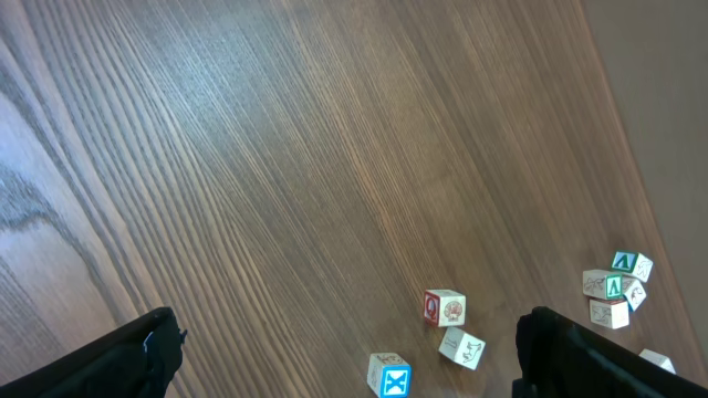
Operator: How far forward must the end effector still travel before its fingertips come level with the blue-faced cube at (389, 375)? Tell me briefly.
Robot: Looks like 15.3 cm.
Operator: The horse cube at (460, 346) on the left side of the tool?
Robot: no
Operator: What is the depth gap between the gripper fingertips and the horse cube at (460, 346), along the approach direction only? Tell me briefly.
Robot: Still 18.5 cm.
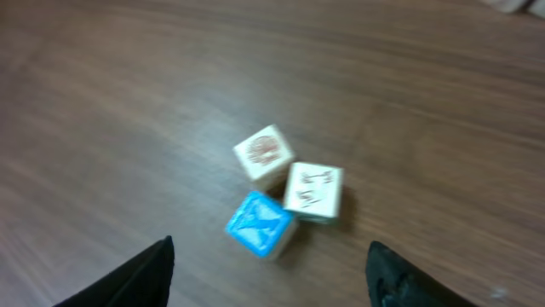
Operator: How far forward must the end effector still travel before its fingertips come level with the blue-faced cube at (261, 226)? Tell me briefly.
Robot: Looks like 5.7 cm.
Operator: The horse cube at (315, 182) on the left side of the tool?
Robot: no
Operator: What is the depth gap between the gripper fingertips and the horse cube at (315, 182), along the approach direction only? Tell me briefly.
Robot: Still 7.2 cm.
